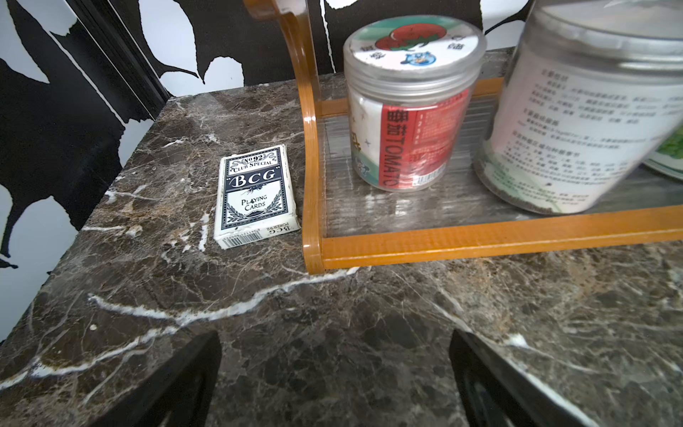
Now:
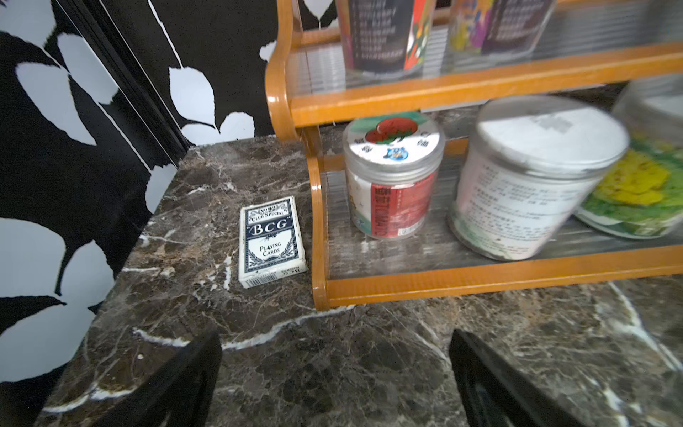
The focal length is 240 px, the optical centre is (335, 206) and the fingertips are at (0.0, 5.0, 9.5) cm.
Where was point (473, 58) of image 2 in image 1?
out of view
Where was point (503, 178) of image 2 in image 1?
[574, 86]
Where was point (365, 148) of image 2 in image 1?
[375, 55]
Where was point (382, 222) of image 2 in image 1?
[393, 166]
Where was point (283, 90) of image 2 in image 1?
out of view
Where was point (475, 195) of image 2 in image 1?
[523, 122]
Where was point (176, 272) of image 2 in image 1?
[144, 231]
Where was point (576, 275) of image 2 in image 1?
[652, 231]
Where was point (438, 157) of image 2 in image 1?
[476, 64]
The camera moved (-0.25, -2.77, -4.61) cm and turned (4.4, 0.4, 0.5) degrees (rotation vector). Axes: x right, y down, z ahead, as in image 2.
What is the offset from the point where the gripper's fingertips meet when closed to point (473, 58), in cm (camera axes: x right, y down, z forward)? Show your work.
In image 1: out of view, so can't triangulate
Depth by eye ≈ 14.4 cm
Right of the camera ≈ 8.3 cm
Down from the camera ≈ -8.4 cm
Offset = (right, down, depth) − fingertips = (8.3, -8.4, 14.4) − (0.0, 5.0, 9.5) = (8.3, -13.4, 4.9) cm
Would the fingertips close on that exact spot? no
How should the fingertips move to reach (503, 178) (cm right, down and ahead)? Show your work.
In image 1: (574, 86)
Lens distortion: small
Without the rotation = (574, 86) rotated by (-4.4, -0.4, -0.5) degrees = (562, 107)
Parallax in y = 107 − 178 = -71 px
Pixels from centre = 107 − 206 = -99 px
Depth = (focal length × move down − pixels from centre × move ahead) / parallax = (240 × (-2.77) − (-99) × (-4.61)) / (-71) = (-664.8 − 456.39) / (-71) = -1121.19 / (-71) = 15.8 cm
Right of the camera = (x − centre x) × depth / focal length = (503 − 335) × 15.8 / 240 = 11.1 cm
Down from the camera = (y − centre y) × depth / focal length = (178 − 206) × 15.8 / 240 = -1.8 cm
Offset = (right, down, depth) − fingertips = (11.1, -1.8, 15.8) − (0.0, 5.0, 9.5) = (11.1, -6.8, 6.3) cm
Would the fingertips close on that exact spot? no
